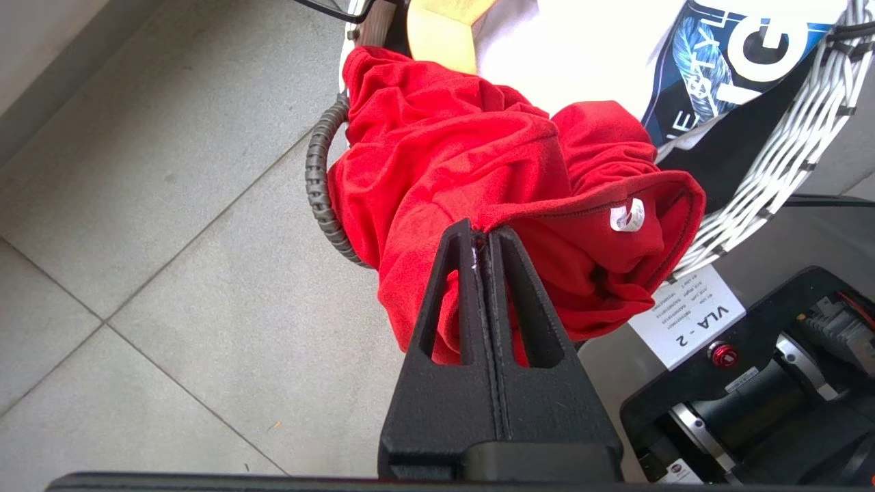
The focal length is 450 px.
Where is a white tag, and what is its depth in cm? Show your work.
Location: (697, 309)
Endpoints: (647, 344), (724, 283)
Apparent span = √((724 - 647)² + (344 - 283)²) = 98 px
Real span ≈ 9.6 cm
Distance from the camera = focal length · real span / apparent span = 450 · 9.6 / 98 = 44.1 cm
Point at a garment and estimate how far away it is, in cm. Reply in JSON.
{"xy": [460, 154], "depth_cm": 21.6}
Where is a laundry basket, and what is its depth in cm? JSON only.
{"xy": [822, 110], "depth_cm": 32.0}
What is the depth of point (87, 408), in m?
0.736
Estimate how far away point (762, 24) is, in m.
0.285
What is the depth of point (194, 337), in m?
0.707
